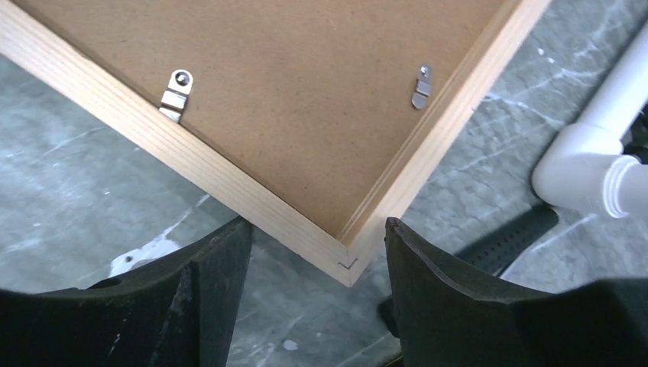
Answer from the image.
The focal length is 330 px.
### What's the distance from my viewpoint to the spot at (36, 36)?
About 10.9 centimetres.

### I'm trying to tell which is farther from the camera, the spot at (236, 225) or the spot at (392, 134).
The spot at (392, 134).

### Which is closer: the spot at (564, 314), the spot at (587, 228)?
The spot at (564, 314).

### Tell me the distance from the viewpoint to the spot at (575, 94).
About 22.0 centimetres.

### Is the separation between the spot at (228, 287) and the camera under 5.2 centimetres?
No.

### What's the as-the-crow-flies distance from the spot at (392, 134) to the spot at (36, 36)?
About 14.2 centimetres.

